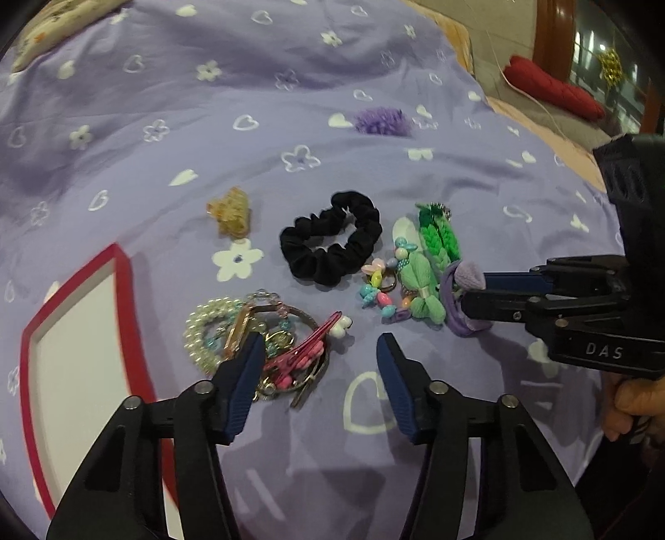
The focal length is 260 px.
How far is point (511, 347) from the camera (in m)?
0.135
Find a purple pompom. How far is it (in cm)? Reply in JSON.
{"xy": [382, 121], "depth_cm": 29.7}
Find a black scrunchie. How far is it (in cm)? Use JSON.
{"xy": [324, 267], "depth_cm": 17.5}
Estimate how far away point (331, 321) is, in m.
0.149
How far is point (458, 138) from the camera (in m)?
0.329
